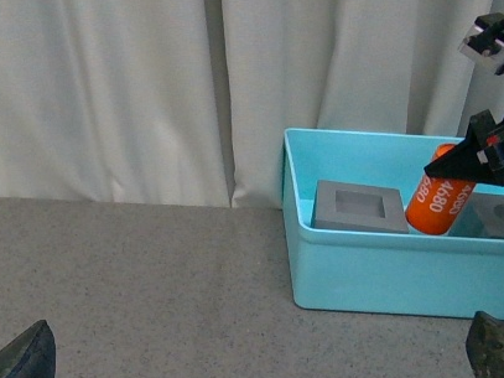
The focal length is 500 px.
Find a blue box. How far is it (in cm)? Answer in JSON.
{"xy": [367, 272], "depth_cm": 46.6}
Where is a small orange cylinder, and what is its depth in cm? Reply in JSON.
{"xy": [438, 200], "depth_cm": 48.4}
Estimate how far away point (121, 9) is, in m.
0.55
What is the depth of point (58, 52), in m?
0.58
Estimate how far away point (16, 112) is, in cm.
61.2
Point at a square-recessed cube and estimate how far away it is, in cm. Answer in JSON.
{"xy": [346, 206], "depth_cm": 52.7}
